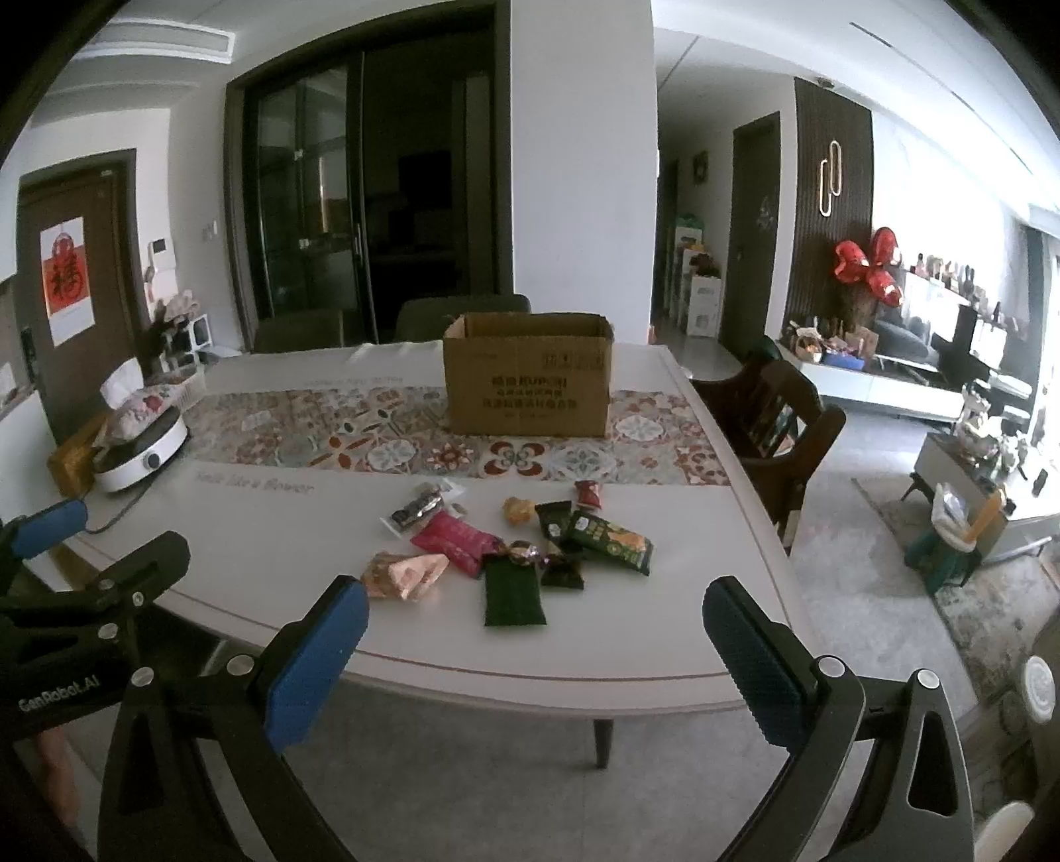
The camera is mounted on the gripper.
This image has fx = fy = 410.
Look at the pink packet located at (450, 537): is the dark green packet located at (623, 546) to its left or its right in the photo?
right

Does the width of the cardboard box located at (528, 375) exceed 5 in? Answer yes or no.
yes

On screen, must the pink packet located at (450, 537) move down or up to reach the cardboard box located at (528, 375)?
up

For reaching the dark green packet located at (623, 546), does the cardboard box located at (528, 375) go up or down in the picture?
down

